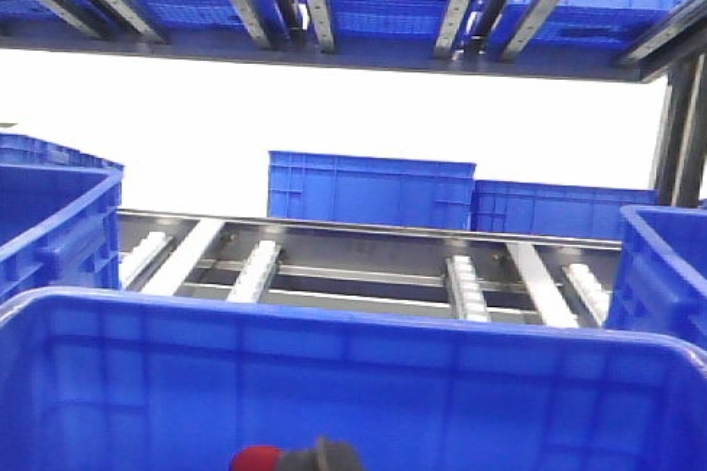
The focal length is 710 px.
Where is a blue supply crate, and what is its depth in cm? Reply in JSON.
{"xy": [312, 187], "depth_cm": 128.4}
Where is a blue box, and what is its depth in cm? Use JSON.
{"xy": [507, 206], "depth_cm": 147.3}
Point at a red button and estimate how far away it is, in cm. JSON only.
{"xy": [254, 463], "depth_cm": 43.2}
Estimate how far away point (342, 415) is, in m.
0.46
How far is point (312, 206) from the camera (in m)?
1.29
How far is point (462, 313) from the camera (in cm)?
85.5
